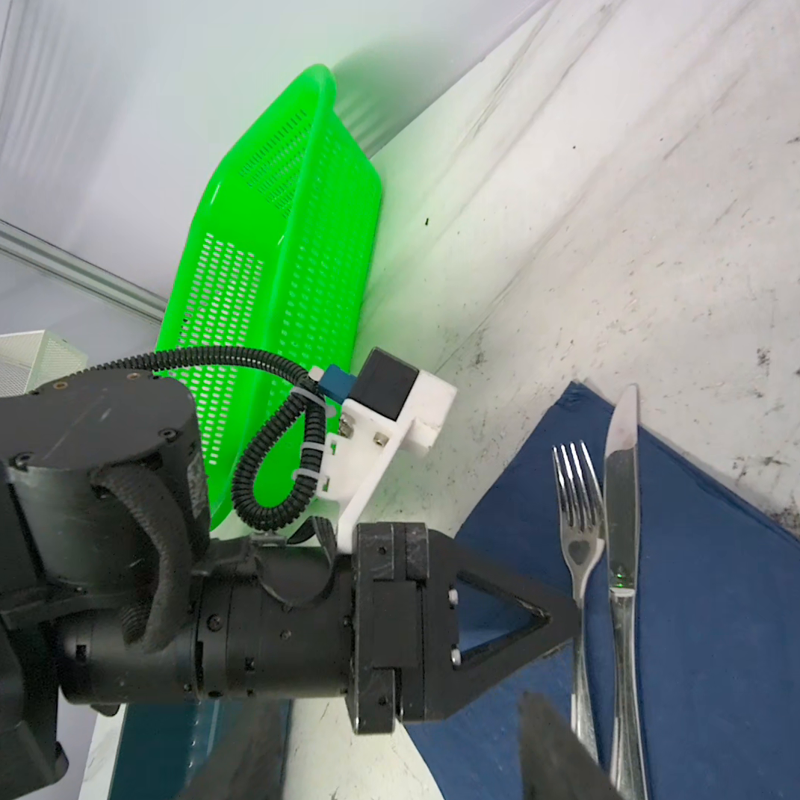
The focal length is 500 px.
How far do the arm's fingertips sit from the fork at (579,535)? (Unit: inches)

6.9 in away.

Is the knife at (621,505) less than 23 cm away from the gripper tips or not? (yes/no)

Yes

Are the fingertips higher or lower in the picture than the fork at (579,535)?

The fingertips are lower in the picture.

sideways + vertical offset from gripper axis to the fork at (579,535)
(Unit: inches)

The gripper should go 3.7 in right and 2.5 in down.

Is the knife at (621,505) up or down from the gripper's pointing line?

You'd move down.

